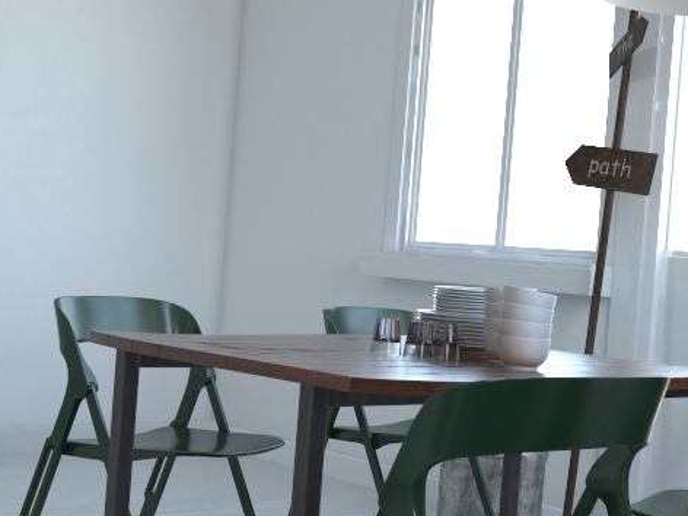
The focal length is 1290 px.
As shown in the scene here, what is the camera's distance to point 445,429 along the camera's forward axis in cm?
226

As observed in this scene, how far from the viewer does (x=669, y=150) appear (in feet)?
17.9

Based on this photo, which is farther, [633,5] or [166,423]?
[166,423]

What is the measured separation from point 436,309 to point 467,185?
8.80ft

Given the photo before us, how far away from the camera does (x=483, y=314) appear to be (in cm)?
369

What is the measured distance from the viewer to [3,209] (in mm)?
6848

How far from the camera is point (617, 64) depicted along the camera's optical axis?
5.47 meters

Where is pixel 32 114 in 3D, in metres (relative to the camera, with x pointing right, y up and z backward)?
(-1.65, 0.76, -6.93)

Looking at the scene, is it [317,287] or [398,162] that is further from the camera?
[317,287]

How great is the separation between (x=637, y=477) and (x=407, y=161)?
2.08 meters

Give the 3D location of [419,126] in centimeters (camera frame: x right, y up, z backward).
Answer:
(39, 68, -663)

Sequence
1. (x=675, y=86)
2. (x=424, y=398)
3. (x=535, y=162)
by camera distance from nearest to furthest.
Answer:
(x=424, y=398), (x=675, y=86), (x=535, y=162)

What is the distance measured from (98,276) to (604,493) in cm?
493

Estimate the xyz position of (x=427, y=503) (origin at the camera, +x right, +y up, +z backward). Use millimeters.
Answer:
(412, -1206, -6318)

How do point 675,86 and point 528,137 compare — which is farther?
point 528,137

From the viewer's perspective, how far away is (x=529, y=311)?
3.28 m

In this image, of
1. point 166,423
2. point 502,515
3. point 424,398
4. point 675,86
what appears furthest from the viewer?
point 166,423

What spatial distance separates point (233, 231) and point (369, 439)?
3440 millimetres

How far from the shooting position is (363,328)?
4.89 metres

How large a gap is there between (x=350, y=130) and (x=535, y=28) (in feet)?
4.24

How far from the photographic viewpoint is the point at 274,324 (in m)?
7.37

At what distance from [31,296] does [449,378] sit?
450cm

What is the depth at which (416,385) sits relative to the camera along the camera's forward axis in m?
2.77
